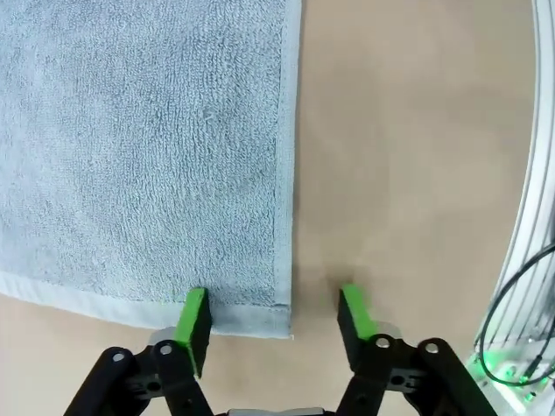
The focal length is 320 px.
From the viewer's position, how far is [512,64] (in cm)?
11.8

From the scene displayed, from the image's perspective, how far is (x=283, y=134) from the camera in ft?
0.422

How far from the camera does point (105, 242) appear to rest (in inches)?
5.55

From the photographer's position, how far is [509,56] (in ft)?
0.382

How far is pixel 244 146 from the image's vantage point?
5.11 inches

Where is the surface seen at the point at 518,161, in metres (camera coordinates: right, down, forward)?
(0.127, -0.025, 0.131)

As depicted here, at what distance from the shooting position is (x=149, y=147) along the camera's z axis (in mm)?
129

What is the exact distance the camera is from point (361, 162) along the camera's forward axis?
0.132 m

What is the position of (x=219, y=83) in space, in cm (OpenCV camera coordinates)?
(-2.4, -5.1, 12.2)

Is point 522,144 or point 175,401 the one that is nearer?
point 175,401

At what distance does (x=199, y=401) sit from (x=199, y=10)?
0.471 ft

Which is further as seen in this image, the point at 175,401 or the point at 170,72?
the point at 170,72

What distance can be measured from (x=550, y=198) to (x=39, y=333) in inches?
20.11

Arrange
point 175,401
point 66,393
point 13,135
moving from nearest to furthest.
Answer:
point 175,401, point 13,135, point 66,393

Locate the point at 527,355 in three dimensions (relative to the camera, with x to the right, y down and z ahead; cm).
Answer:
(36.6, 21.2, 32.1)

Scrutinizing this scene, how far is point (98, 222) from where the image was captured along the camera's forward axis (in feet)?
0.453

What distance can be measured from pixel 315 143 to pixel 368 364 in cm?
8.8

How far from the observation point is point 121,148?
0.423 ft

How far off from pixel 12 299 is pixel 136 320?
10.1 cm

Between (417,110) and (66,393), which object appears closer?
(417,110)

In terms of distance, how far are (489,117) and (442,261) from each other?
7.6 centimetres

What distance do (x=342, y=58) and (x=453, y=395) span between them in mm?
128

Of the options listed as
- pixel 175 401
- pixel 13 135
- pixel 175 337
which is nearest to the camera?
pixel 175 401
